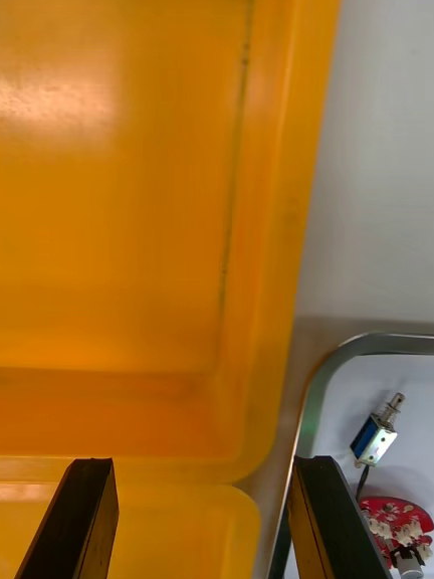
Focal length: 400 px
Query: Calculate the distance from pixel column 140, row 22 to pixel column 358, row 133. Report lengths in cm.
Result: That's roughly 12.0 centimetres.
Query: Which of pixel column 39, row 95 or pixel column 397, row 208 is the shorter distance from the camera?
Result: That would be pixel column 39, row 95.
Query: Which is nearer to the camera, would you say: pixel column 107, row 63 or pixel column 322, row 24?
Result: Pixel column 322, row 24 is in front.
